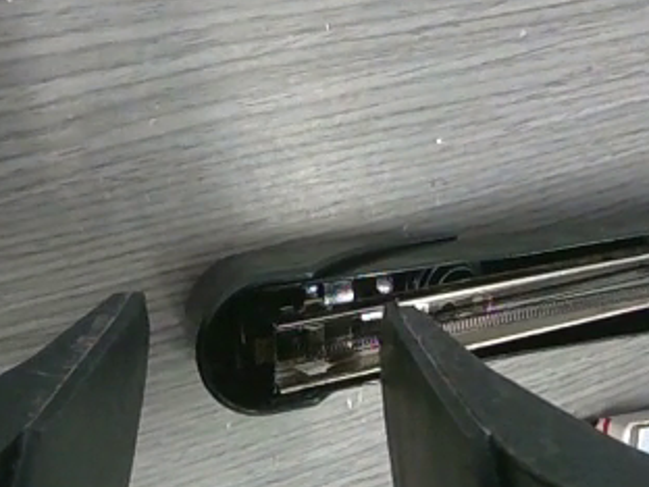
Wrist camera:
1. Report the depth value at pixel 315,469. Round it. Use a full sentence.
In this image, the depth of pixel 315,469 is roughly 0.19 meters.
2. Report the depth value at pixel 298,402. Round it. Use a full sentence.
In this image, the depth of pixel 298,402 is roughly 0.16 meters.
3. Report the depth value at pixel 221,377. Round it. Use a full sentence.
In this image, the depth of pixel 221,377 is roughly 0.16 meters.
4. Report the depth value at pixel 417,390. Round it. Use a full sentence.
In this image, the depth of pixel 417,390 is roughly 0.10 meters.
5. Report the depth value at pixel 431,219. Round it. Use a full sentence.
In this image, the depth of pixel 431,219 is roughly 0.19 meters.
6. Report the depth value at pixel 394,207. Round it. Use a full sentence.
In this image, the depth of pixel 394,207 is roughly 0.19 meters.
